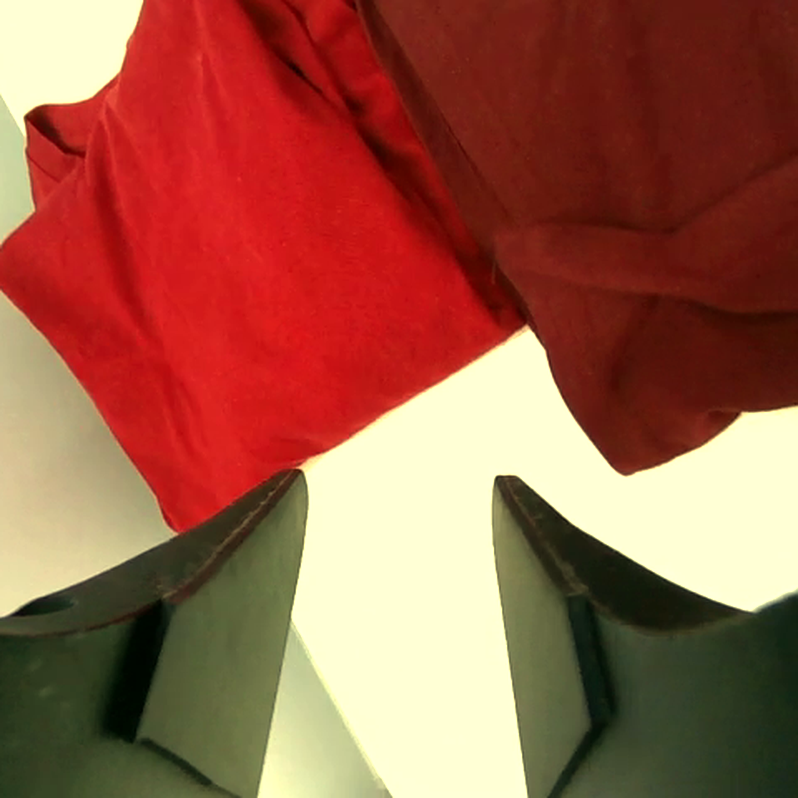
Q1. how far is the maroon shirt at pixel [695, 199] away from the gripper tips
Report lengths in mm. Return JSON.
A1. {"answer_mm": 144}

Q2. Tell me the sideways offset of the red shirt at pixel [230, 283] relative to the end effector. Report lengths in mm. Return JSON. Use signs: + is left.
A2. {"left_mm": 81}

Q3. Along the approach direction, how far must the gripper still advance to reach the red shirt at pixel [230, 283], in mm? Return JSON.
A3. {"answer_mm": 146}

